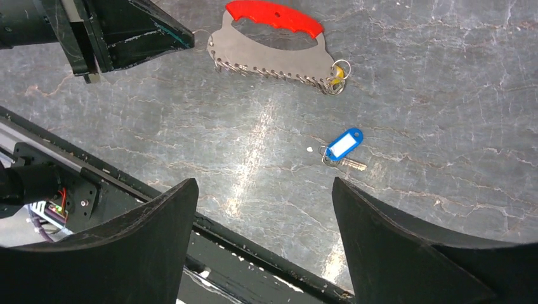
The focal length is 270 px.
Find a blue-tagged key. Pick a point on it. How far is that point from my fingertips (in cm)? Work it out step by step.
Where the fingertips would meet: at (264, 185), depth ≈ 14.9 cm
Blue-tagged key: at (346, 142), depth ≈ 32.9 cm
Forward = object depth - fingertip depth = 32.9 - 14.9 = 18.0 cm
Right of the fingertips ≈ 9.7 cm
Down from the fingertips ≈ -2.9 cm
Straight-line distance = sqrt(forward^2 + right^2 + down^2) = sqrt(18.0^2 + 9.7^2 + (-2.9)^2) = 20.7 cm
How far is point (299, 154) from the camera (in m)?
0.35
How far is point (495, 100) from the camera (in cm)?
28.6
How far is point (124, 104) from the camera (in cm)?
42.5
